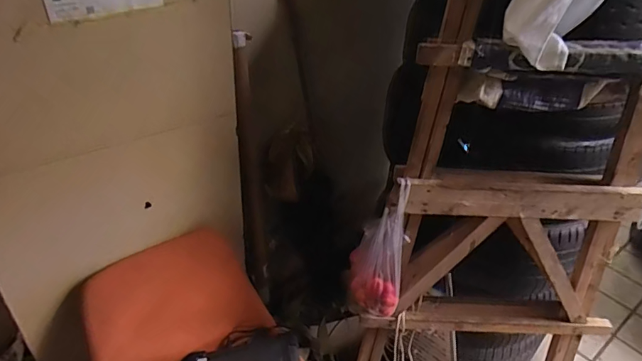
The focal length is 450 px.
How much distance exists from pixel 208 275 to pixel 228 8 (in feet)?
2.31

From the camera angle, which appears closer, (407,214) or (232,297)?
(407,214)

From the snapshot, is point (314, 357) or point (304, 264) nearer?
point (314, 357)

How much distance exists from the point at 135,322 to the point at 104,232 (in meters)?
0.41

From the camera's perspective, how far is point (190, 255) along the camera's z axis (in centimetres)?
122.5

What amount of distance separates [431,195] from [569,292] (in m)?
0.50

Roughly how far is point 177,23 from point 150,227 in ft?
2.54

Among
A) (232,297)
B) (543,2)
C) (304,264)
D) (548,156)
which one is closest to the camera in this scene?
(543,2)

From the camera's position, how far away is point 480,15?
0.89 meters

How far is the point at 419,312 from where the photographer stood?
1.24 metres

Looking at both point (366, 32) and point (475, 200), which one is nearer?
point (475, 200)

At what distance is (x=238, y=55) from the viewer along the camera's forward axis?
116.0cm

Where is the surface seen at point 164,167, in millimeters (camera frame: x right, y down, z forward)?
(-457, -38, 1310)

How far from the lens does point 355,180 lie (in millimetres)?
1632

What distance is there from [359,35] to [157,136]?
2.207ft

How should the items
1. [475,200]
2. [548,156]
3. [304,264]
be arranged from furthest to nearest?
[304,264], [548,156], [475,200]

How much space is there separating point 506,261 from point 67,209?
1.26 m

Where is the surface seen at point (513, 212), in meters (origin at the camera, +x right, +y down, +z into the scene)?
(0.453, 0.076, 1.058)

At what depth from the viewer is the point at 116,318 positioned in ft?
3.61

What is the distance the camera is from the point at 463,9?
0.89m

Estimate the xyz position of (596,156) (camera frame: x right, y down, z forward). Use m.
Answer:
(0.681, -0.059, 1.111)

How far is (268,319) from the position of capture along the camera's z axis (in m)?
1.33

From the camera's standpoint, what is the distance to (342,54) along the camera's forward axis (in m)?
1.39
